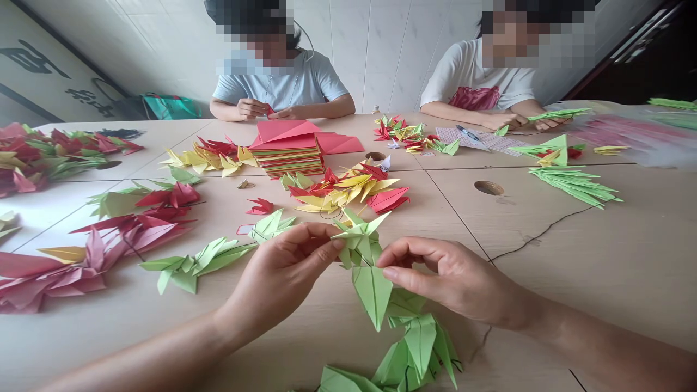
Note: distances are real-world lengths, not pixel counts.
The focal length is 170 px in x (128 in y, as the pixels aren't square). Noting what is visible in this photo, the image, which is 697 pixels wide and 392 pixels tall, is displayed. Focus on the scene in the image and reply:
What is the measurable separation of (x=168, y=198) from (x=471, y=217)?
1.847ft

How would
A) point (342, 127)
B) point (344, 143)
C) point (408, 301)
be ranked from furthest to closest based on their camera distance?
point (342, 127)
point (344, 143)
point (408, 301)

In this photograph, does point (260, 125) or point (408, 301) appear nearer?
point (408, 301)

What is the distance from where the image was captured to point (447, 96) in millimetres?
764

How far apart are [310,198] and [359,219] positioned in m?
0.128

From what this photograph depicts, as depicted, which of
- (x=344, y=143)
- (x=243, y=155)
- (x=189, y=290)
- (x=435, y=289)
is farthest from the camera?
(x=344, y=143)

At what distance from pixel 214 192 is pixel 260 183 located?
0.310ft

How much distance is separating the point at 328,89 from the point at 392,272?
86.0 centimetres

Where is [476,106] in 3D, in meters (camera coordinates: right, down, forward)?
(0.627, -0.563, 0.803)

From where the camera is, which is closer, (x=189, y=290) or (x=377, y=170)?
(x=189, y=290)

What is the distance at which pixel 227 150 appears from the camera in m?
0.477

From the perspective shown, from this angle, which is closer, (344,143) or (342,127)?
(344,143)

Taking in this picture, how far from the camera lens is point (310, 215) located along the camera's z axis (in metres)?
0.300

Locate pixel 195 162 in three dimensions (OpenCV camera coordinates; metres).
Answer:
(-0.372, -0.116, 0.433)

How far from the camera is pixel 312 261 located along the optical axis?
0.476ft

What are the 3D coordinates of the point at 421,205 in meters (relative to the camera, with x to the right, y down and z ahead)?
(0.147, 0.022, 0.319)

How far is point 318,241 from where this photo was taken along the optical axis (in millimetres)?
183

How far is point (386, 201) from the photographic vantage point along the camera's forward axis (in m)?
0.303

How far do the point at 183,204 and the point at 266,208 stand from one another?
178 mm

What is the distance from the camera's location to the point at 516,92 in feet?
2.260

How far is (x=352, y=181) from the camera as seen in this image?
1.035 feet

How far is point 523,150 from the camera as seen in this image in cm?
46.3

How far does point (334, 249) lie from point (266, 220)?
15.4 cm
